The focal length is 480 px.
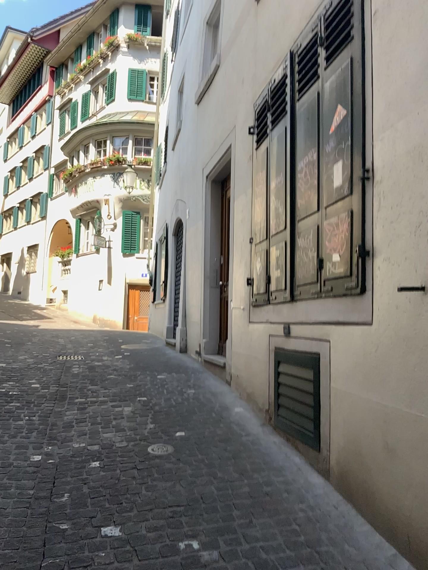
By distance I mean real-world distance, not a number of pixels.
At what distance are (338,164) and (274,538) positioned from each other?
214 cm

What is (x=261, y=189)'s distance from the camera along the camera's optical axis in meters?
4.53

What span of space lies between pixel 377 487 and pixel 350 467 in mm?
281

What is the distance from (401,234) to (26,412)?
3.53 metres

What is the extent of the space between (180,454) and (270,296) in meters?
1.56

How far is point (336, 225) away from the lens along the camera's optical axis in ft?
9.77

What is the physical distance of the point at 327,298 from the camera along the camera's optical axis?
10.2 ft

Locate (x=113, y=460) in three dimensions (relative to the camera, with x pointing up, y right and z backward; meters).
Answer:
(-1.22, -0.69, -3.27)

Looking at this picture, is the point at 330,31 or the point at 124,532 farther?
the point at 330,31

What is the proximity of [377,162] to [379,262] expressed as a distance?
52 cm

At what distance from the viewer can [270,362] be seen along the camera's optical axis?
4.06m

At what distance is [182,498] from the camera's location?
107 inches

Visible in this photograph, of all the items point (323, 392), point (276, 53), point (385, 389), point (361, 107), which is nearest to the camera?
point (385, 389)

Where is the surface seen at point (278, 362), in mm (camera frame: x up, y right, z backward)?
(-652, 522, -3910)

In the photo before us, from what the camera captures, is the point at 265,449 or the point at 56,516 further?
the point at 265,449

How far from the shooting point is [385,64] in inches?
95.5

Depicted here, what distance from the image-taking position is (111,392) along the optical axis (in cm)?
499

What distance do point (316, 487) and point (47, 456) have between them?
1838 millimetres

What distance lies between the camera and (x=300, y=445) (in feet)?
11.2

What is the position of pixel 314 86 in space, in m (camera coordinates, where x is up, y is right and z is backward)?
(1.39, 0.70, -3.37)

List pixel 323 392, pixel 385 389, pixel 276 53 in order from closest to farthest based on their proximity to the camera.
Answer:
pixel 385 389 → pixel 323 392 → pixel 276 53

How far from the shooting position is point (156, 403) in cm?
465
